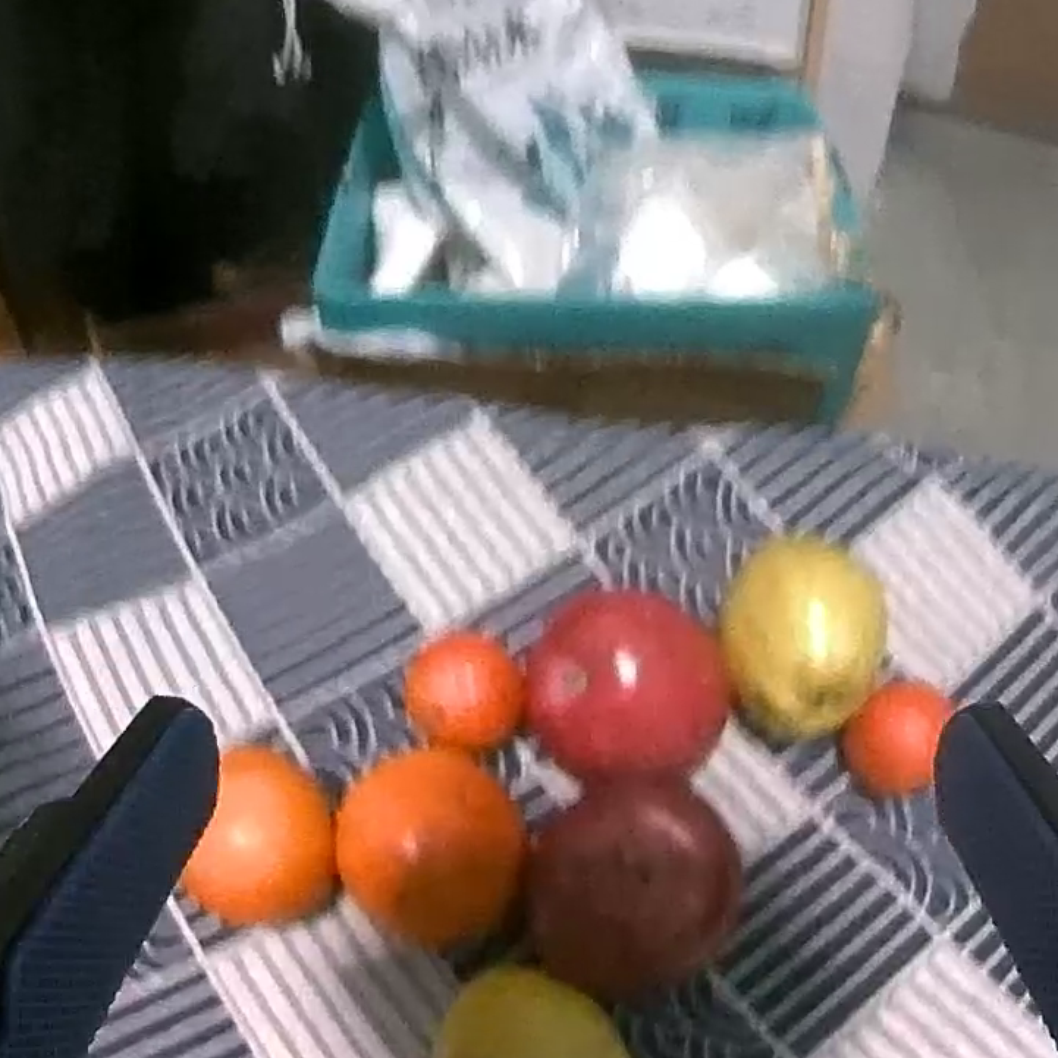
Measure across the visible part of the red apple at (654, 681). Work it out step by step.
Actual size ≈ 6.8 cm
Edge pixels: (527, 692), (727, 676)
Size in the image = √((727 − 527)² + (692 − 676)²) = 201 px
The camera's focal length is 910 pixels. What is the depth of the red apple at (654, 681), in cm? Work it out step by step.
Distance from the camera = focal length × actual size ÷ size in the image = 910 × 6.8 ÷ 201 = 30.8 cm
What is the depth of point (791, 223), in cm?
55.0
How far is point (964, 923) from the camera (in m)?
0.284
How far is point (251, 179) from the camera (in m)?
0.670
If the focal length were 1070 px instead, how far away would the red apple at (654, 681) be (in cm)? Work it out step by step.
Distance from the camera = focal length × actual size ÷ size in the image = 1070 × 6.8 ÷ 201 = 36.2 cm
